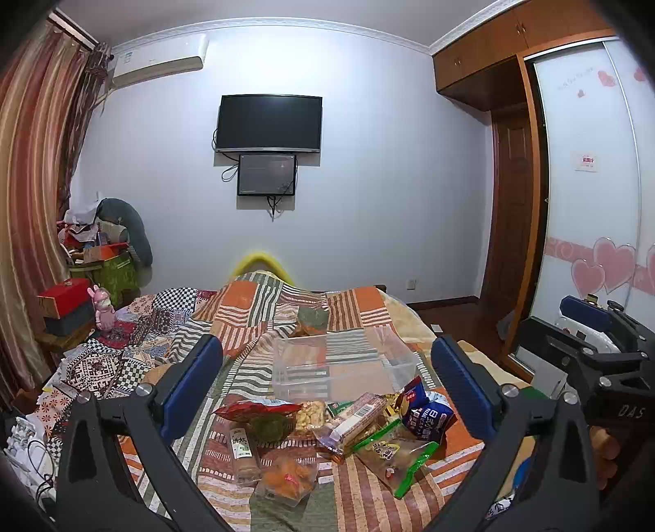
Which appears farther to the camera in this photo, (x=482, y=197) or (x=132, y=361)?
(x=482, y=197)

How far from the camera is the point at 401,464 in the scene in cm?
22.0

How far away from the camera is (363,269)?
201.5cm

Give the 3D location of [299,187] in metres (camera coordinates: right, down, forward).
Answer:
(-0.208, -0.552, 1.739)

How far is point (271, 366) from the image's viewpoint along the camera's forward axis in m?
0.523

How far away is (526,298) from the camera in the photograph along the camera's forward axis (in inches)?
44.46

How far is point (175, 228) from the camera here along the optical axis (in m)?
1.594

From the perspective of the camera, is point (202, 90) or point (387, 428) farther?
point (202, 90)

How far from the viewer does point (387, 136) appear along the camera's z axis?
69.88 inches

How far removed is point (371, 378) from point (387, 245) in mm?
1647

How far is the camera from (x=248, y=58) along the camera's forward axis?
1377mm

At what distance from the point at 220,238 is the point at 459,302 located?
2299 millimetres

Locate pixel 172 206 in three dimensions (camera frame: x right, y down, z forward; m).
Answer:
(-1.136, -0.422, 1.553)

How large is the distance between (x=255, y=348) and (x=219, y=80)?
1889 millimetres

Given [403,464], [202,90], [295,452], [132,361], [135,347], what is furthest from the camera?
[202,90]

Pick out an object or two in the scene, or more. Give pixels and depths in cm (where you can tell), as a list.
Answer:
- wall-mounted television (269,124): 150.9 cm
- clear plastic box (340,368)

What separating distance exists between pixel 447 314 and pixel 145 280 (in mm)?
2632

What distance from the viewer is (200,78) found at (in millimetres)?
1339
